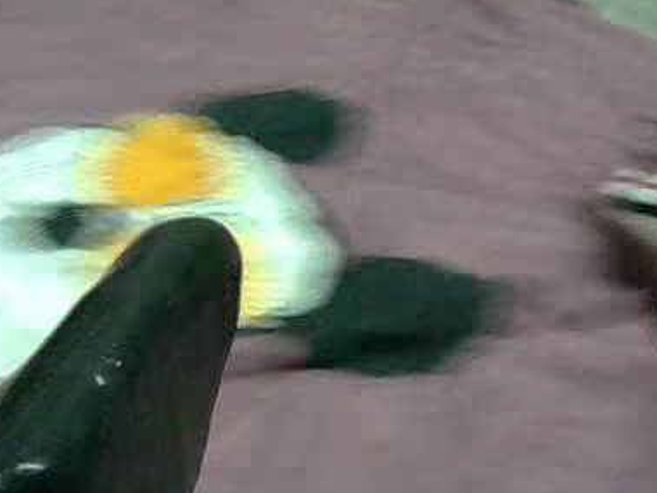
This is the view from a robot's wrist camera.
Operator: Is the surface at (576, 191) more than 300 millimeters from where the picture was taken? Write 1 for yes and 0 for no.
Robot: 1
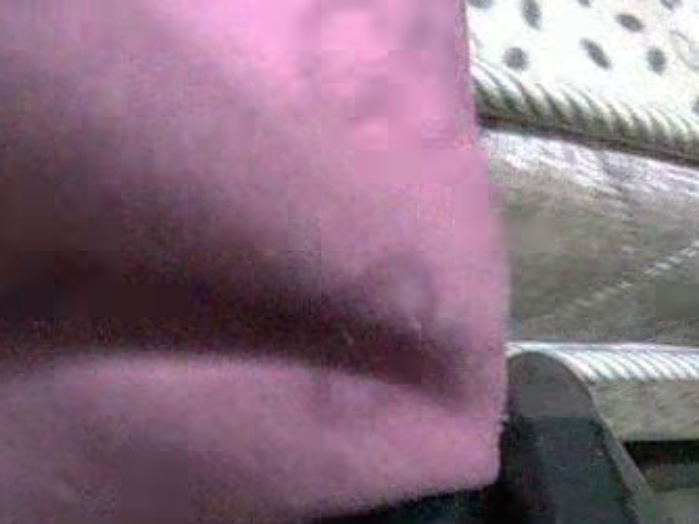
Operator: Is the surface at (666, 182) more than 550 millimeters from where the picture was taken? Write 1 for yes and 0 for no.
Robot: 0
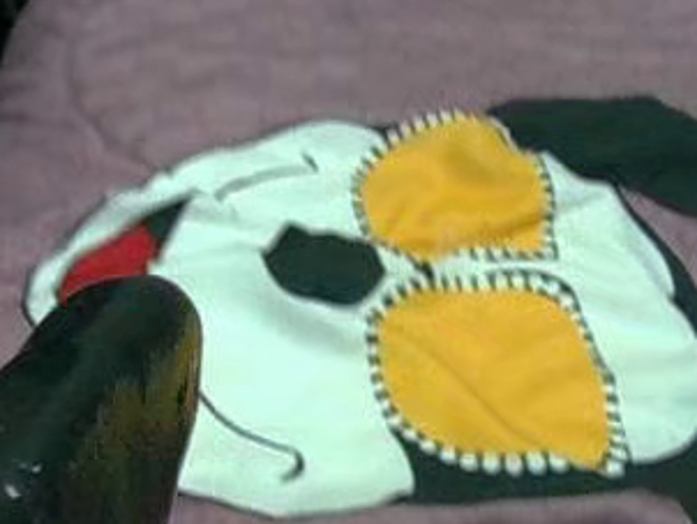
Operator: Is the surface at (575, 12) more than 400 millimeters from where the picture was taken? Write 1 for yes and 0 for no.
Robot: 1
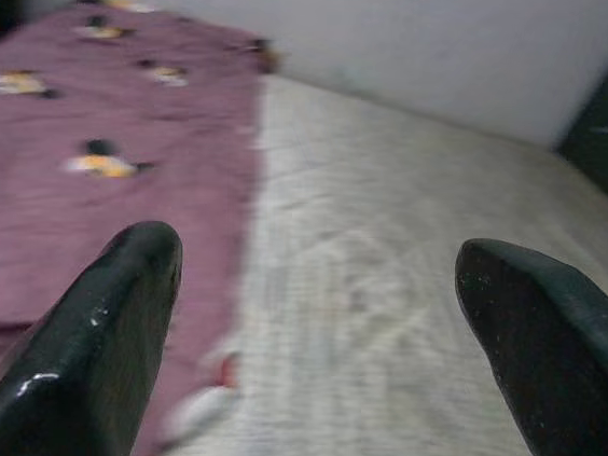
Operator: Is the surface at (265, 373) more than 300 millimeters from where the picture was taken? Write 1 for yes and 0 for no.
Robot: 1
